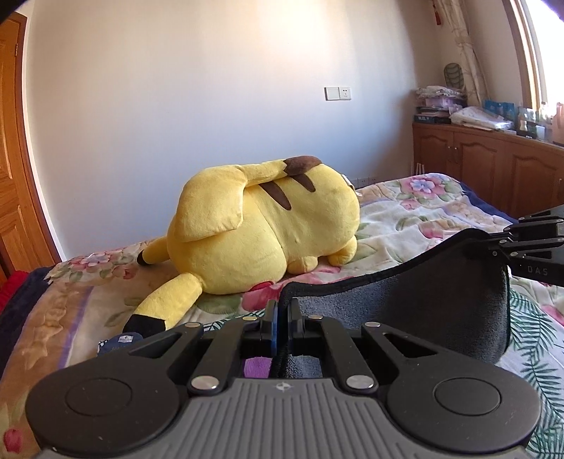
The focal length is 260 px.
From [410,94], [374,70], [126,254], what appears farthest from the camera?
[410,94]

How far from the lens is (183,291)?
1.300 feet

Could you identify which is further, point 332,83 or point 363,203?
point 332,83

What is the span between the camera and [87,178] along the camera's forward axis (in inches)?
45.44

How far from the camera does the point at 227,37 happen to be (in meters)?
1.077

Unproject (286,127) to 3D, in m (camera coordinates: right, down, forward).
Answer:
(0.012, -0.661, 1.383)

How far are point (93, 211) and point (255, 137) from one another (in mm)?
1045

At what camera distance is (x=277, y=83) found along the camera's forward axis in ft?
4.145

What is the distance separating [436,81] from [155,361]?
7.258ft

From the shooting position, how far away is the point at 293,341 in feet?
0.321

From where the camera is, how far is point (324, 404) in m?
0.052

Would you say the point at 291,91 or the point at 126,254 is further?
the point at 291,91

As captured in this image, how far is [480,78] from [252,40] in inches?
57.09

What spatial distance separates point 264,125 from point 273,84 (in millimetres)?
250

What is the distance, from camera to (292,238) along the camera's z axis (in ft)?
1.576

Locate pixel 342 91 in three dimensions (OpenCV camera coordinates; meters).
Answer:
(0.351, -0.922, 1.367)

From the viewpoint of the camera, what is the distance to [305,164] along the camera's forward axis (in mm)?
483
